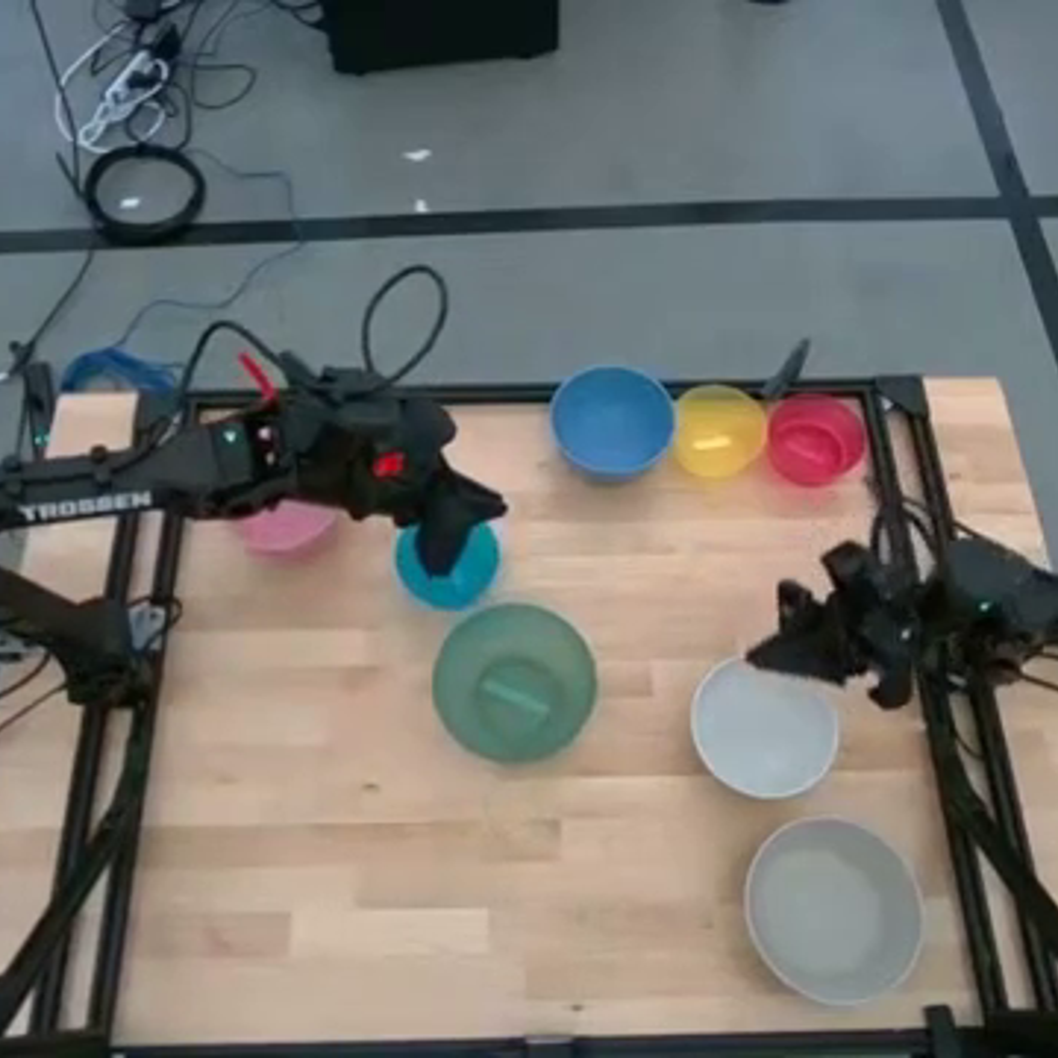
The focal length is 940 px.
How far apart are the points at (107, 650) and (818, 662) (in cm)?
66.4
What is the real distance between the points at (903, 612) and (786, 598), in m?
0.12
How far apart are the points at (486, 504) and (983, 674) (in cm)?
51.8
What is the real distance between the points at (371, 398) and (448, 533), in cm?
12.3
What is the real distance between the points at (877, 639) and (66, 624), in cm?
71.8
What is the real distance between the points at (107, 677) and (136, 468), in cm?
30.4
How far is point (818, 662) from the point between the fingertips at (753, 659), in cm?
5.7
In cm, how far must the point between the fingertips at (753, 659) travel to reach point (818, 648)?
5.7
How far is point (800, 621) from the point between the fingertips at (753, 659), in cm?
5.9
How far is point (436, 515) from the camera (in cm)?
76.5
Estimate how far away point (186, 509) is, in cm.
73.0
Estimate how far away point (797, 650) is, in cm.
82.7
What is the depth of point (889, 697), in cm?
77.2
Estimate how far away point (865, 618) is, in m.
0.82
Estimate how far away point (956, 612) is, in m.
0.81
